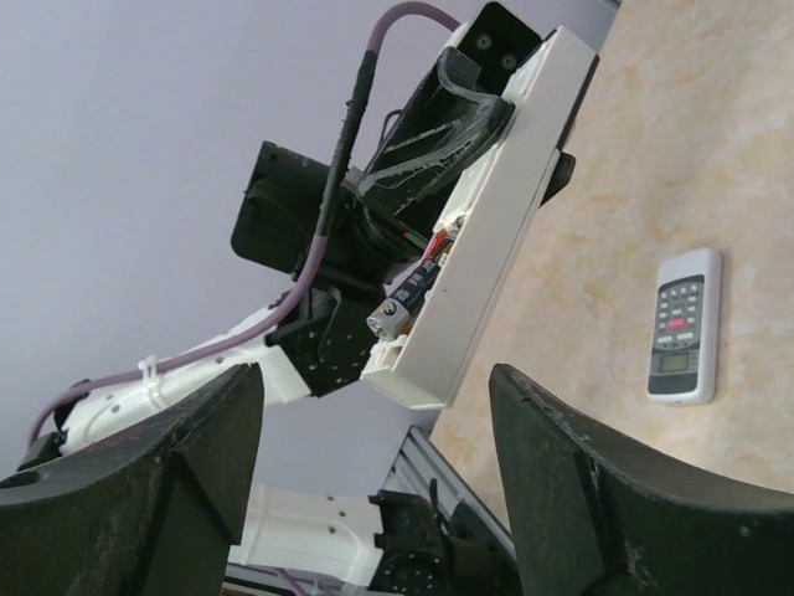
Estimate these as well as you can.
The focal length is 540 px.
<question>What's the minimum gripper opening that fits around the white remote?</question>
<answer>Edge to edge, the white remote spans 0.050 meters.</answer>
